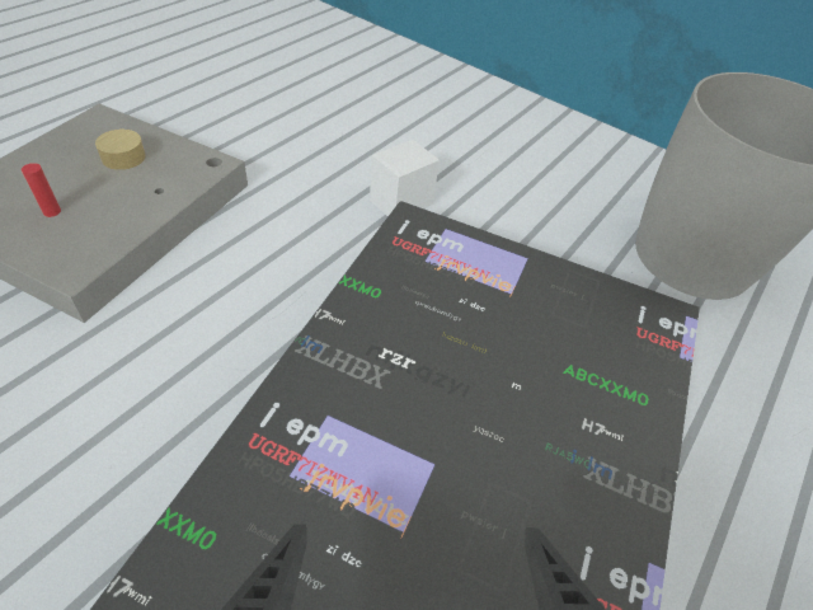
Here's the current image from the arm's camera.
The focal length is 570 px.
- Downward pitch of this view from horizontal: 49 deg
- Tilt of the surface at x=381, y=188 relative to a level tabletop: 90 deg
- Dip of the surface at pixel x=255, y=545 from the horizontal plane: 0 deg
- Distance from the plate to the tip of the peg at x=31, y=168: 2.8 centimeters
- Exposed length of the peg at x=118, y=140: 1.1 centimeters
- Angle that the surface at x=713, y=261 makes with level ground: 84 deg
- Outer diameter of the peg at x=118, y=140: 2.4 centimeters
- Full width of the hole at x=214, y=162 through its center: 0.9 centimeters
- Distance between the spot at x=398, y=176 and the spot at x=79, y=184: 17.9 centimeters
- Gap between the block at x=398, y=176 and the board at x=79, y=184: 7.8 centimeters
